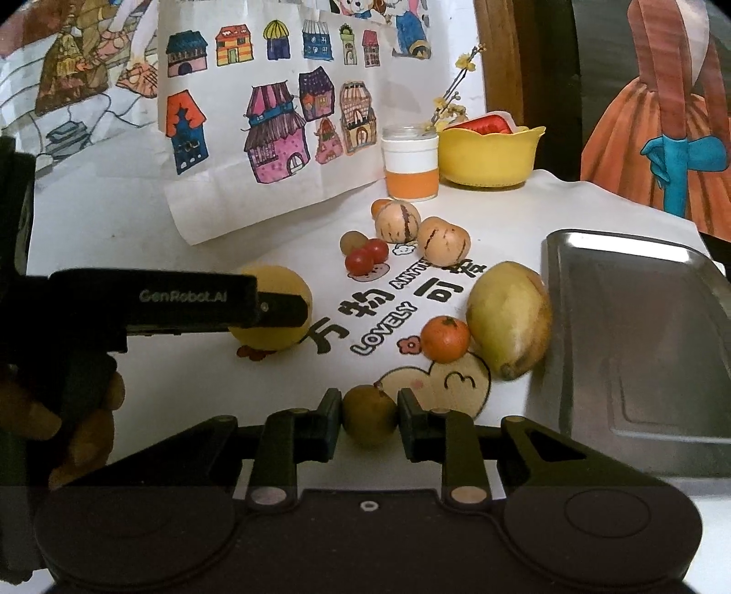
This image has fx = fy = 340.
Prompt: Who's closer to the camera, the kiwi located at x=352, y=241 or the metal tray located at x=640, y=347?
(A) the metal tray
(B) the kiwi
Response: (A)

Prompt: How far off is the mango located at x=510, y=317 from whoever took this picture?
(A) 6 in
(B) 4 in
(C) 18 in
(D) 11 in
Response: (A)

Prompt: Looking at this photo, what's the depth of the orange-and-white cup located at x=410, y=168?
(A) 17 in
(B) 9 in
(C) 33 in
(D) 62 in
Response: (A)

Prompt: How much deeper does the yellow bowl located at x=489, y=155 sit in the image than the tangerine located at x=445, y=338?
(A) 10 in
(B) 6 in
Response: (A)

